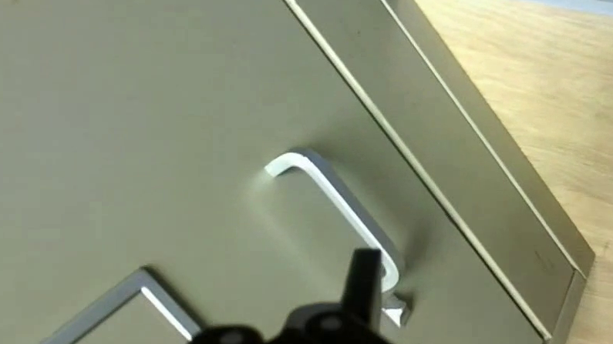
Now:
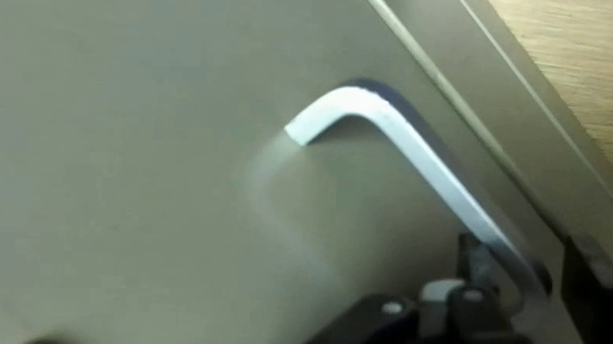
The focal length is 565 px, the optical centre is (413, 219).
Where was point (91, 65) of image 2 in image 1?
[166, 147]
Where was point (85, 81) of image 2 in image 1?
[163, 156]
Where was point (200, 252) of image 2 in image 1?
[210, 238]
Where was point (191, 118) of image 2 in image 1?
[212, 170]
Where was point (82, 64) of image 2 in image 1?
[162, 147]
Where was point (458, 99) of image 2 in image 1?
[394, 139]
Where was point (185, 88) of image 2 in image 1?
[210, 153]
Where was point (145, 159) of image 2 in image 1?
[188, 193]
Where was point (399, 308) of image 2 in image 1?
on the gripper
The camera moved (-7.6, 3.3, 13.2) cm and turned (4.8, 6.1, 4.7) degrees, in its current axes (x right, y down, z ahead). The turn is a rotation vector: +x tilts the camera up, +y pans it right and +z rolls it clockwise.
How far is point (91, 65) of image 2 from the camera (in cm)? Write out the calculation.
Same point in image 1: (166, 147)
Lens distortion: small
With the camera's turn undone = (166, 147) rotated by (-4.8, -6.1, -4.7) degrees = (89, 216)
Disparity in y = 216 - 65 = 151 px
Pixels from centre = 216 - 219 = -3 px
Depth = (focal length * move down - pixels from centre * move ahead) / disparity = (565 * 3.3 - (-3) * 13.2) / 151 = (1864.5 - (-39.6)) / 151 = 1904.1 / 151 = 12.6 cm
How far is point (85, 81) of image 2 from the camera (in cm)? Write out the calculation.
Same point in image 1: (163, 156)
Lens distortion: small
With the camera's turn undone = (163, 156) rotated by (-4.8, -6.1, -4.7) degrees = (86, 226)
Disparity in y = 226 - 81 = 145 px
Pixels from centre = 226 - 219 = 7 px
Depth = (focal length * move down - pixels from centre * move ahead) / disparity = (565 * 3.3 - 7 * 13.2) / 145 = (1864.5 - 92.4) / 145 = 1772.1 / 145 = 12.2 cm
